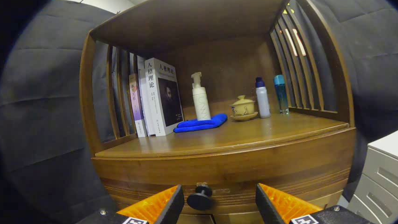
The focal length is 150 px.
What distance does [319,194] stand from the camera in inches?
6.47

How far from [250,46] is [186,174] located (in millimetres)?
560

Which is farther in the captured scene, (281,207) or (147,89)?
(147,89)

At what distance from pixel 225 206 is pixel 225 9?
53.7 centimetres

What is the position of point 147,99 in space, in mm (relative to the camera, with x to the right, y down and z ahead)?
(-163, -48, 460)

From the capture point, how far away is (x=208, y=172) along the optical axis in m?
0.215

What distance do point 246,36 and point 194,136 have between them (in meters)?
0.494

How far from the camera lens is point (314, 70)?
0.259 meters

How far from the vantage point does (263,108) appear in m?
0.423

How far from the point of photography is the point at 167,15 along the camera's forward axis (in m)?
0.338

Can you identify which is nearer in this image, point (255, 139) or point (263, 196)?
point (263, 196)

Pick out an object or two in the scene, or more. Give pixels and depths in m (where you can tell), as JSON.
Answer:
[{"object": "white pump bottle", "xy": [200, 97], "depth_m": 0.485}, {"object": "round dark knob", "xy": [200, 197], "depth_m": 0.178}, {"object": "saucer", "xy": [244, 117], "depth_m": 0.428}, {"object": "folded blue cloth", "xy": [201, 123], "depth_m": 0.434}, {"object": "blue bottle", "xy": [281, 94], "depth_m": 0.434}, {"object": "countertop", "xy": [240, 136]}]

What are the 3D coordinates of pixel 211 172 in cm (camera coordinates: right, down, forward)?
(1.8, 10.6, 21.4)

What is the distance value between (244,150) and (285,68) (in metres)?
0.419

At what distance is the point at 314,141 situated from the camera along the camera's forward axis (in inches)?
6.78

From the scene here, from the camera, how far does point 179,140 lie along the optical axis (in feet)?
1.097

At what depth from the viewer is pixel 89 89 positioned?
0.309m

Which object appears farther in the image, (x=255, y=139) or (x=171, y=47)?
(x=171, y=47)
